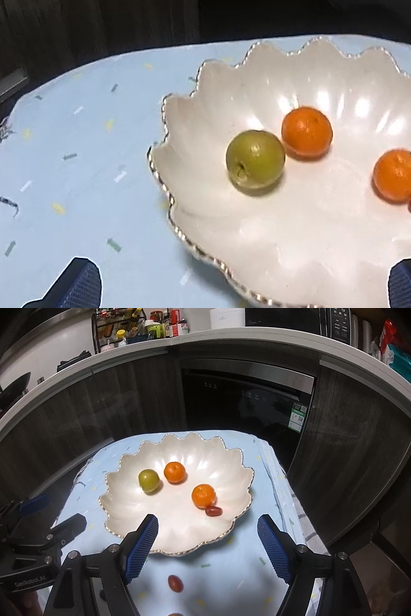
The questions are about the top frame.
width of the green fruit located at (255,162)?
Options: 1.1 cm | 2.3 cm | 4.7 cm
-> 4.7 cm
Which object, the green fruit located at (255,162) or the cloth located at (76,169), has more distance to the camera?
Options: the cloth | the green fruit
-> the cloth
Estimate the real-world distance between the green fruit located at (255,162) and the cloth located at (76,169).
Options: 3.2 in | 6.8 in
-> 6.8 in
